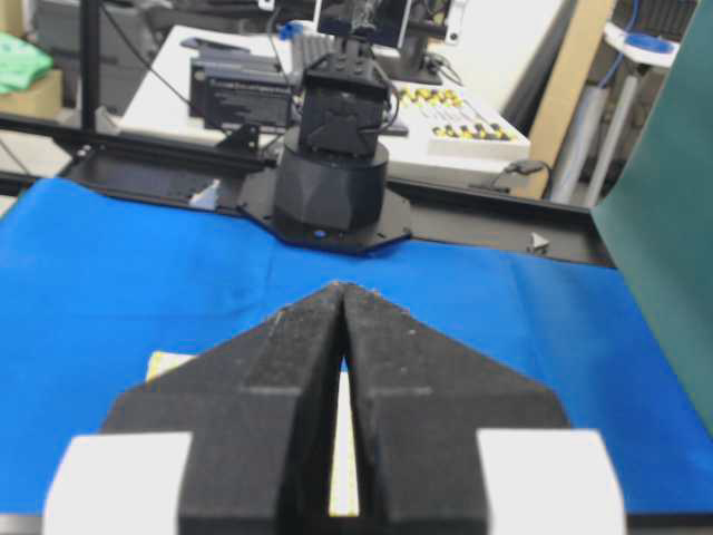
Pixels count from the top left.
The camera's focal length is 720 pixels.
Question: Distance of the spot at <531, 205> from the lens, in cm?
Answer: That's 97 cm.

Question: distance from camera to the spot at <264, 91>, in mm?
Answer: Estimated at 1077 mm.

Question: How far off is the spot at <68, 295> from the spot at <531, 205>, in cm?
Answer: Approximately 60 cm.

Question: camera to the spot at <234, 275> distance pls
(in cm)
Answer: Looks like 72 cm.

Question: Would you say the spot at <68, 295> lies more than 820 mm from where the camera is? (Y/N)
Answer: N

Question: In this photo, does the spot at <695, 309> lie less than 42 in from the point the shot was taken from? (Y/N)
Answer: Y

